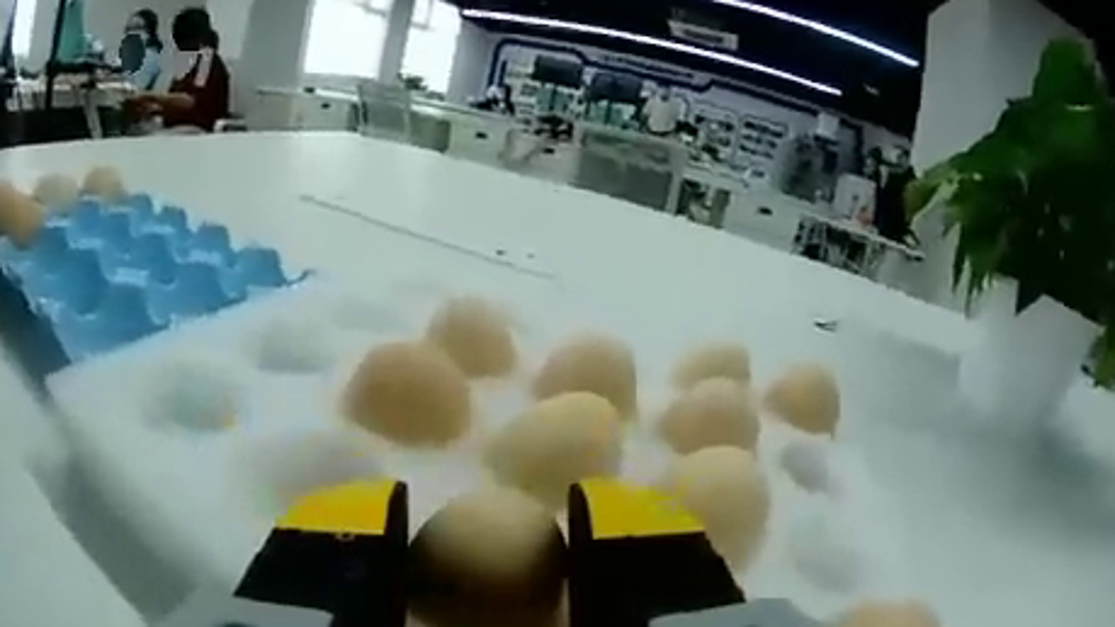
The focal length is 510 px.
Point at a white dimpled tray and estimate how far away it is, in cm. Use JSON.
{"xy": [207, 424], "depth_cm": 13.2}
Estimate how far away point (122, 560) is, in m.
0.10
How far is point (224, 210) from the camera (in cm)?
45.6
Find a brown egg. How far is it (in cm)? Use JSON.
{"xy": [409, 392], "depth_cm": 15.7}
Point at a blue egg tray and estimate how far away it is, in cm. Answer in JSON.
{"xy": [69, 278], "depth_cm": 19.4}
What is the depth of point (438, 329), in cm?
20.9
